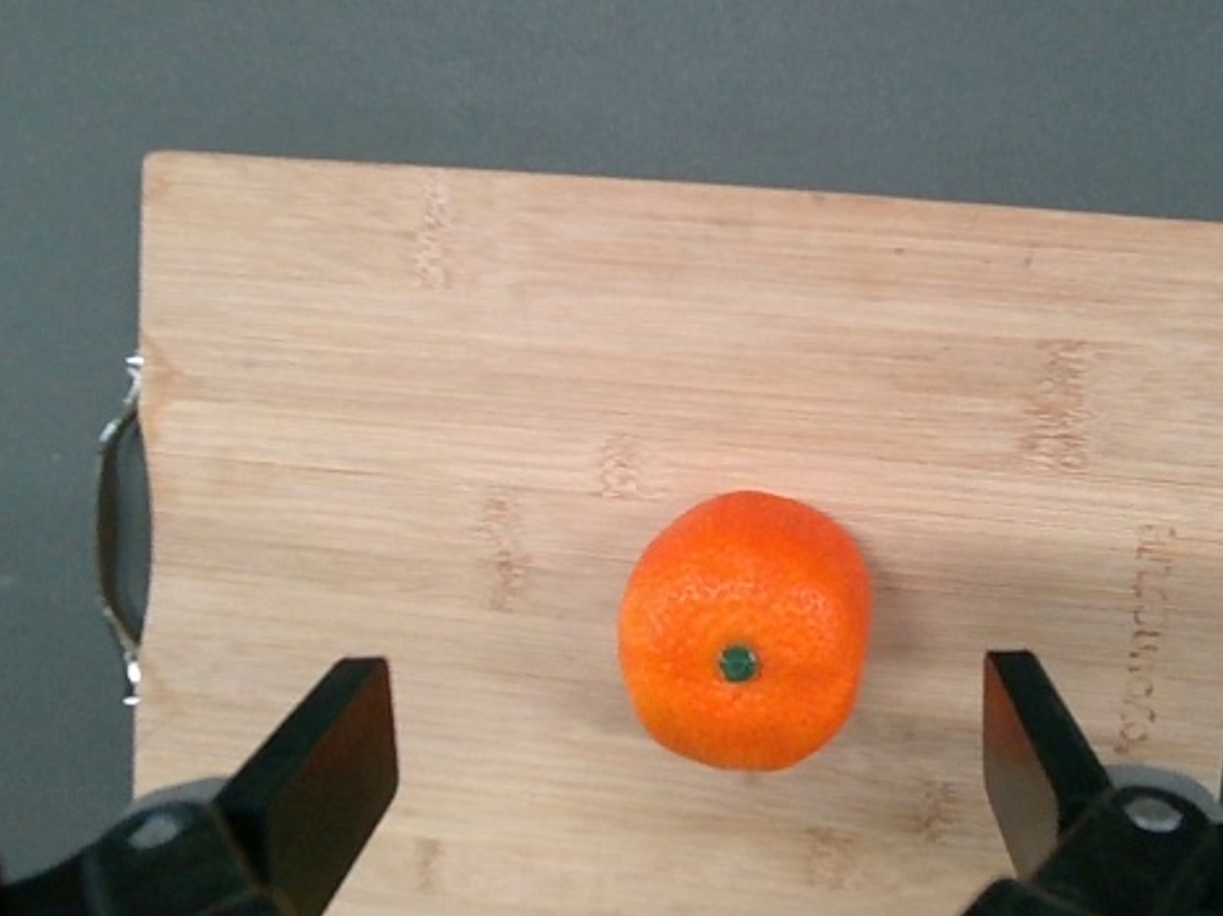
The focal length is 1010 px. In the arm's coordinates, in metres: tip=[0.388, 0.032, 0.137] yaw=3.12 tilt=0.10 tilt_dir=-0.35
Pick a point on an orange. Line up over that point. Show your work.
Orange: pixel (744, 606)
Spot straight below the gripper: (745, 577)
Offset right in the picture ≈ -0.001 m
Offset up in the picture ≈ -0.006 m
Picture right, in the arm's axes = (cos(yaw), sin(yaw)) = (cos(3.12), sin(3.12)) = (-1.000, 0.022)
Picture up, in the arm's axes = (-sin(yaw), cos(yaw)) = (-0.022, -1.000)
Move = offset right × picture right + offset up × picture up = -0.001 × (-1.000, 0.022) + (-0.006) × (-0.022, -1.000) = (0.001, 0.006) m
New position = tip + move = (0.388, 0.032) + (0.001, 0.006) = (0.389, 0.038) m
Distance to move = √(0.001² + 0.006²) = 0.006 m
Lined up before the move (within 0.02 m)? 0.006 < 0.02, so yes
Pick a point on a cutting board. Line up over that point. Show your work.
Cutting board: pixel (439, 390)
Spot straight below the gripper: (745, 577)
Offset right in the picture ≈ -0.097 m
Offset up in the picture ≈ 0.041 m
Picture right, in the arm's axes = (cos(yaw), sin(yaw)) = (cos(3.12), sin(3.12)) = (-1.000, 0.022)
Picture up, in the arm's axes = (-sin(yaw), cos(yaw)) = (-0.022, -1.000)
Move = offset right × picture right + offset up × picture up = -0.097 × (-1.000, 0.022) + 0.041 × (-0.022, -1.000) = (0.096, -0.043) m
New position = tip + move = (0.388, 0.032) + (0.096, -0.043) = (0.484, -0.011) m
Distance to move = √(0.096² + (-0.043)²) = 0.105 m
Lined up before the move (within 0.02 m)? 0.105 ≥ 0.02, so no
